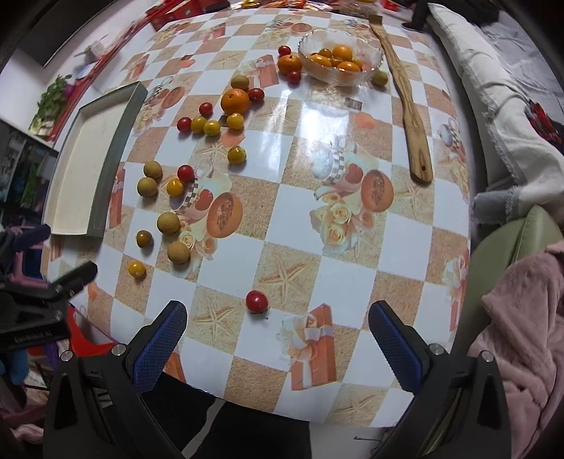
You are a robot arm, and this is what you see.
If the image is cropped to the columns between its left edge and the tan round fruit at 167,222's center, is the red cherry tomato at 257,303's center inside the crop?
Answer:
no
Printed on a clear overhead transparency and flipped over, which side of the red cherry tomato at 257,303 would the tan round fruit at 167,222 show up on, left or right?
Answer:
right
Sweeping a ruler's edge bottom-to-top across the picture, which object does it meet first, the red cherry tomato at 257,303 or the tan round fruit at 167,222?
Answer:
the red cherry tomato
